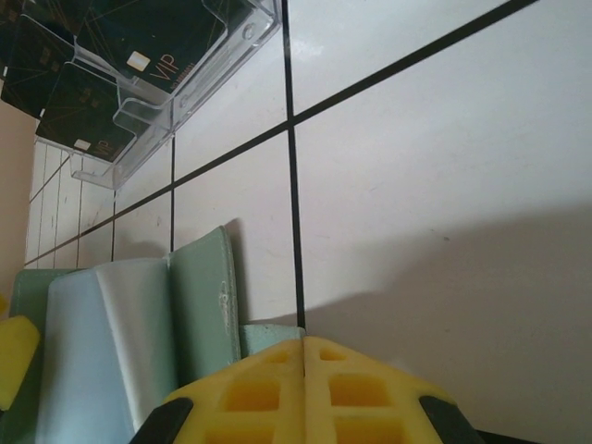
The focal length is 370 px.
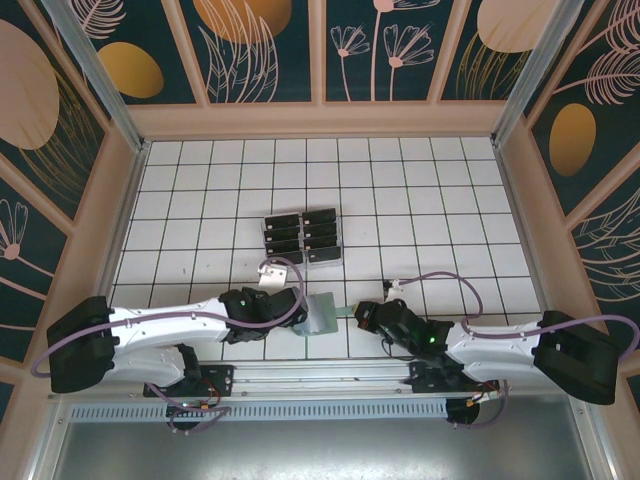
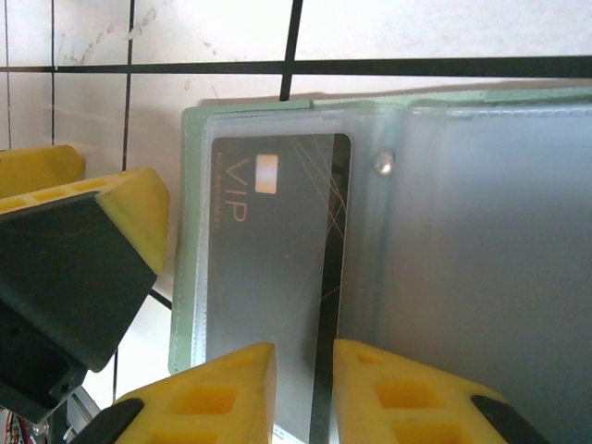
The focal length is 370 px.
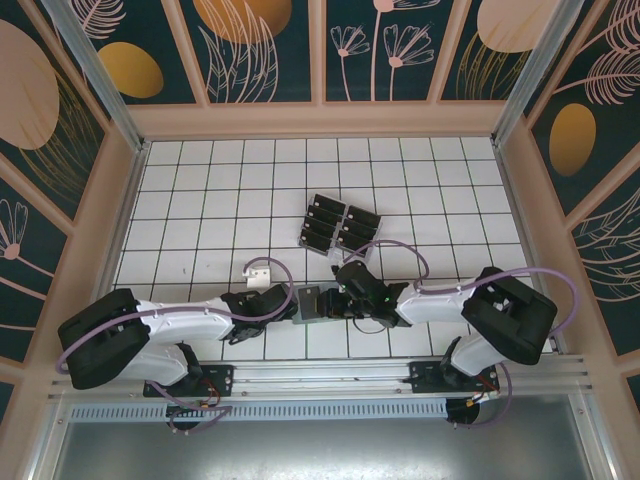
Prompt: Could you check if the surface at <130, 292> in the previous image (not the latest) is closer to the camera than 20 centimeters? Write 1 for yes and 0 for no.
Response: 1

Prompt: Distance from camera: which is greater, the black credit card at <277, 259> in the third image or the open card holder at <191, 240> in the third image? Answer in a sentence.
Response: The farther one is the open card holder.

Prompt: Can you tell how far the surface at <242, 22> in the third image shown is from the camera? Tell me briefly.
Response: 12.0 centimeters from the camera.

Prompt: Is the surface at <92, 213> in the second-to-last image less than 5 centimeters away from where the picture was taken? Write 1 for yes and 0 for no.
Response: 0

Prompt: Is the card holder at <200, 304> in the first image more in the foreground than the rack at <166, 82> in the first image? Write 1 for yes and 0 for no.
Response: 1

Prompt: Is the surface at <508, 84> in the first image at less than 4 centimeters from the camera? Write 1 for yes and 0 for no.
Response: 0

